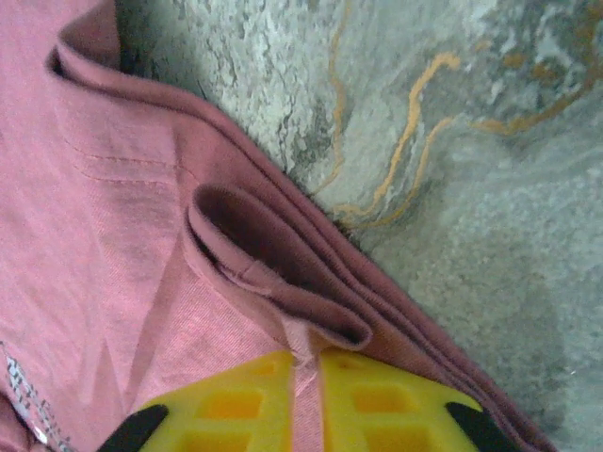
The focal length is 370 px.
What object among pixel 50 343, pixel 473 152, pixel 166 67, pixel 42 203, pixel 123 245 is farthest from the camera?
pixel 50 343

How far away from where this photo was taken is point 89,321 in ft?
0.572

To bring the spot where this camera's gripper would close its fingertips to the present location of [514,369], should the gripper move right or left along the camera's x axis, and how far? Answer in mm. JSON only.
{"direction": "right", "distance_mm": 40}

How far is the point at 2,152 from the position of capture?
15.7cm

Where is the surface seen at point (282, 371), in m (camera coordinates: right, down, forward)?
(-0.004, 0.031, 0.077)

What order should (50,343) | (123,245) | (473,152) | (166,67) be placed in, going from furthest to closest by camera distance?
(50,343) → (123,245) → (166,67) → (473,152)

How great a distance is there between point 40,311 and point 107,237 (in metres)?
0.129

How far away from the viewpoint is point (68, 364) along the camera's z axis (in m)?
0.213

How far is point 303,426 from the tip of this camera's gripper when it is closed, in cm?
1.9

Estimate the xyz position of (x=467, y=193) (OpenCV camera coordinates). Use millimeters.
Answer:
(29, -6, 64)

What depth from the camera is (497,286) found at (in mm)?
67

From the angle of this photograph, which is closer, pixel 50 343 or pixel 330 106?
pixel 330 106

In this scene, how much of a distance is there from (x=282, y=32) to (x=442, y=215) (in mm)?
48

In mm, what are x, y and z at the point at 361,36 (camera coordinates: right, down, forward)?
(10, -34, 65)

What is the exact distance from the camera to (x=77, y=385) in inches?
8.60

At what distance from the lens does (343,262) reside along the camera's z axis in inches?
3.19

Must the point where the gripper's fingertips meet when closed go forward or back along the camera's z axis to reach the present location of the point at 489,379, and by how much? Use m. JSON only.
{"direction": "back", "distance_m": 0.019}

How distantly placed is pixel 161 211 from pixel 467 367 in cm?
8.7

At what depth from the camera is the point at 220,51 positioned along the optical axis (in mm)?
82

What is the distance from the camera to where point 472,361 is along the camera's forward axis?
0.246 feet

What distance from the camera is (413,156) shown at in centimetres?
6.7

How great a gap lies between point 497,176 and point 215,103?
64 mm

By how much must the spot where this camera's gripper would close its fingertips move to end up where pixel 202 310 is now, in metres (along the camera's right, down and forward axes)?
(-0.032, -0.010, 0.019)

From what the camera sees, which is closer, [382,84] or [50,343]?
[382,84]

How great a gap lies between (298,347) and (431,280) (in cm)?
3.5

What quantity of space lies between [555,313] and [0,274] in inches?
10.27

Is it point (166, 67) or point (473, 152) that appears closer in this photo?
point (473, 152)
